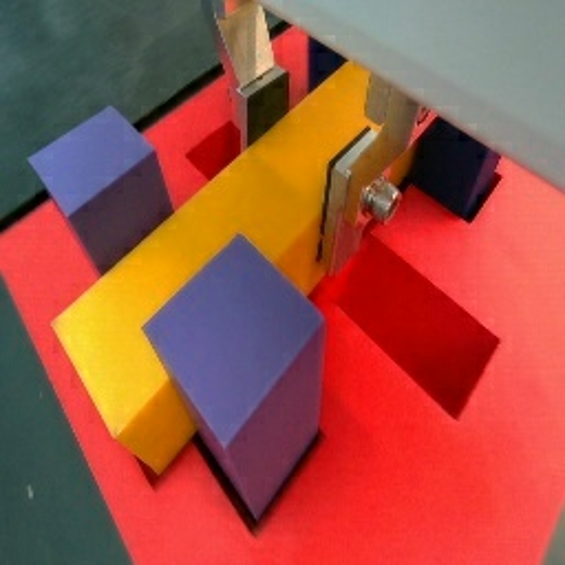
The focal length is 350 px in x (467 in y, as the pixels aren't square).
| camera depth of the point at [221, 449] | 6.5 centimeters |
| farther target (the point at [157, 177], the point at [204, 36]) | the point at [204, 36] |
| the point at [27, 34] observed depth | 25.9 centimeters |
